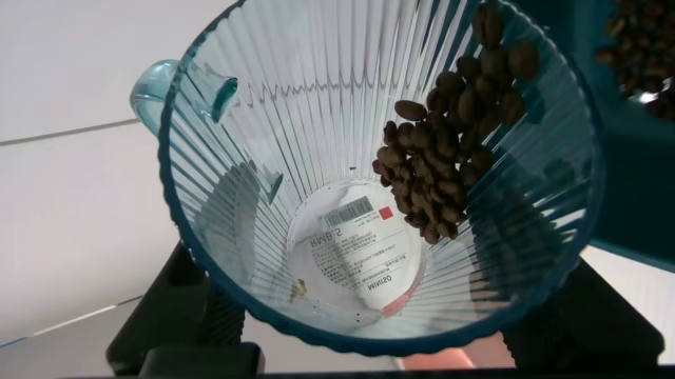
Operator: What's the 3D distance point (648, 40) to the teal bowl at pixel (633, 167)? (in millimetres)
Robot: 63 millimetres
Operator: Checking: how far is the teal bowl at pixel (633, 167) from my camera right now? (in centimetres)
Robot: 17.6 centimetres
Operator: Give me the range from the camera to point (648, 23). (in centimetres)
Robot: 16.4 centimetres
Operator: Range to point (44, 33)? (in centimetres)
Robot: 30.0 centimetres
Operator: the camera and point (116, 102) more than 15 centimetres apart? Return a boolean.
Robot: true
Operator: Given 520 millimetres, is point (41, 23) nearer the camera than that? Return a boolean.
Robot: true
